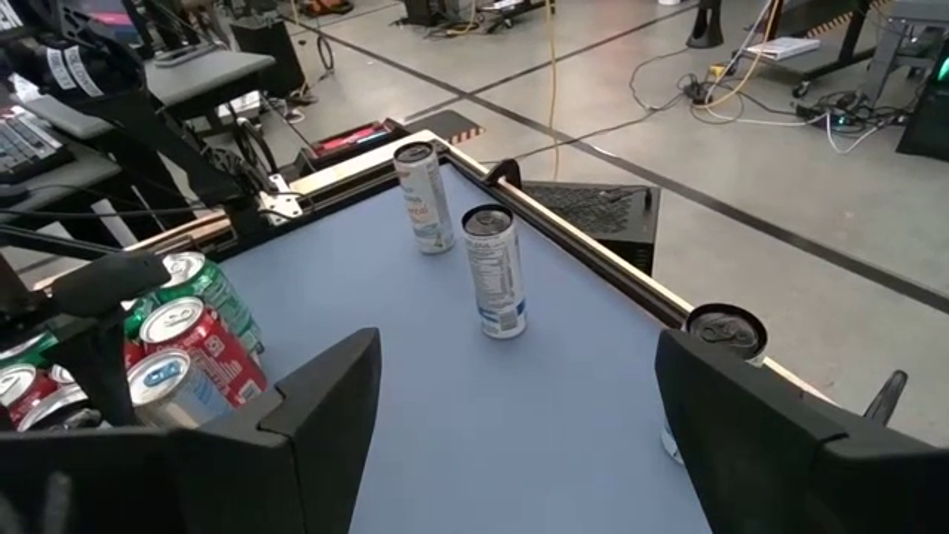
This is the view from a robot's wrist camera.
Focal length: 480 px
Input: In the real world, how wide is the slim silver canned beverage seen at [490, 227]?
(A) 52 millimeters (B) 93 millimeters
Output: A
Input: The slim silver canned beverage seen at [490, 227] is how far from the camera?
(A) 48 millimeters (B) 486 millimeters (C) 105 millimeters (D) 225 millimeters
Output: B
